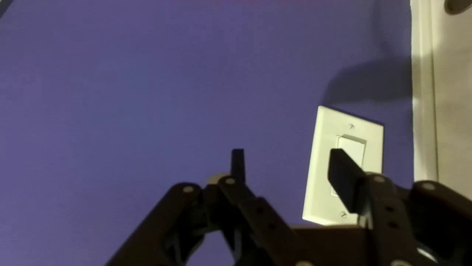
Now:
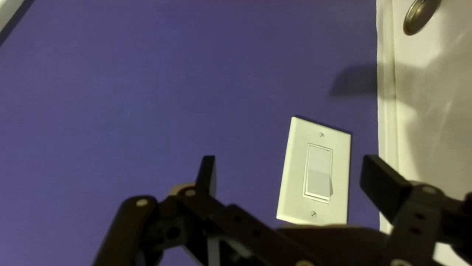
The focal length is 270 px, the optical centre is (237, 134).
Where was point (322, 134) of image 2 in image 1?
[352, 126]
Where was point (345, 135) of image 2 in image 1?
[377, 126]
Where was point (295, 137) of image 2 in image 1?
[322, 128]
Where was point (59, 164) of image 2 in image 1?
[64, 156]
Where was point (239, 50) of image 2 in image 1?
[261, 30]
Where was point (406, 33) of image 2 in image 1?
[448, 12]
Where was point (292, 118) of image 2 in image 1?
[319, 107]
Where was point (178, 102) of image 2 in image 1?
[194, 87]
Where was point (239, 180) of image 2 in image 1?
[261, 175]
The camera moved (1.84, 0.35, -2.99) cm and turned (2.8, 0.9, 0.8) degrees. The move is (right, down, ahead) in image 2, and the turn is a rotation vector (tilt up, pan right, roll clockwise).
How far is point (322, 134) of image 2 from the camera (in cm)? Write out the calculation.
In image 1: (352, 126)
Lens distortion: small
Corrected for the turn = (352, 126) rotated by (-2.8, -0.9, -0.8) degrees = (347, 138)
Parallax in x = 347 − 322 = 25 px
Pixels from centre = 347 − 237 = 110 px
Depth = (focal length × move right − pixels from centre × move ahead) ÷ parallax = (270 × 1.84 − 110 × (-2.99)) ÷ 25 = (496.8 − (-328.9)) ÷ 25 = 825.7 ÷ 25 = 33.0 cm
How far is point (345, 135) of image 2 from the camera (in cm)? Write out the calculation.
In image 1: (377, 126)
Lens distortion: small
Corrected for the turn = (377, 126) rotated by (-2.8, -0.9, -0.8) degrees = (372, 137)
Parallax in x = 372 − 345 = 27 px
Pixels from centre = 372 − 237 = 135 px
Depth = (focal length × move right − pixels from centre × move ahead) ÷ parallax = (270 × 1.84 − 135 × (-2.99)) ÷ 27 = (496.8 − (-403.65)) ÷ 27 = 900.45 ÷ 27 = 33.4 cm
